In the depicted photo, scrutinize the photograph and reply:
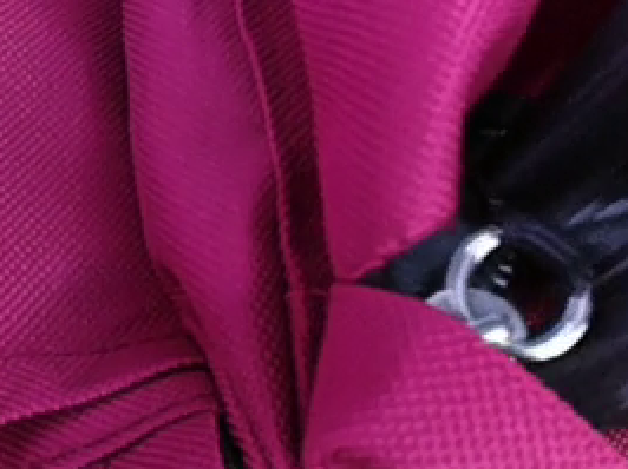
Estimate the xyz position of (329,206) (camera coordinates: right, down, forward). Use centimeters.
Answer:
(0.2, -0.3, 8.4)

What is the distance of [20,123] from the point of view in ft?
0.359

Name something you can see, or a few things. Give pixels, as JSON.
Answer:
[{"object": "zip ring", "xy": [518, 291]}]

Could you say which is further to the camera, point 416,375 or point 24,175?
point 24,175

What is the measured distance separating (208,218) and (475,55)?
3.7 centimetres

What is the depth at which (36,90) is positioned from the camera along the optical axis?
0.112 m

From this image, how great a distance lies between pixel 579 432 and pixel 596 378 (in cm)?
1.5

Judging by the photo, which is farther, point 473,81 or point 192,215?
point 192,215

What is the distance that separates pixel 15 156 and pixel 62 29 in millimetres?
23

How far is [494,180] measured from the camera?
0.088 metres

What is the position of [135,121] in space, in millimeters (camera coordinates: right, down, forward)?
(-24, -15, 110)

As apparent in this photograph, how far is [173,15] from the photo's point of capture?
0.112 metres

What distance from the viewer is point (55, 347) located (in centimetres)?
10.0

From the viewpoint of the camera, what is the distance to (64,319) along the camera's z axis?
102 mm

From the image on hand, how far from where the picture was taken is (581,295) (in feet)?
0.257

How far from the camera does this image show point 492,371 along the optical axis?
68mm
